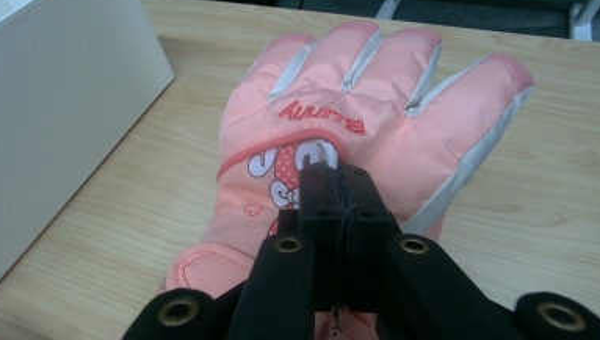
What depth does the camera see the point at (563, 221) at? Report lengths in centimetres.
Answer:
26.0
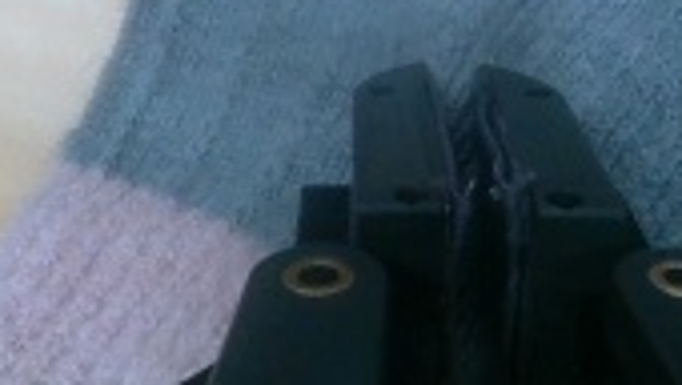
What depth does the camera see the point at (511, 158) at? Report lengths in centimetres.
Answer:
8.4
